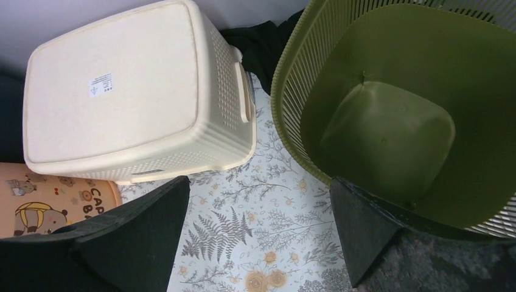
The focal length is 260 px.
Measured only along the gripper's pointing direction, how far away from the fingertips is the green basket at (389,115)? 26.8 centimeters.
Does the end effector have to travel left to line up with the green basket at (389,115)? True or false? False.
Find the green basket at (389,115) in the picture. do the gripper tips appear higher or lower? Lower.
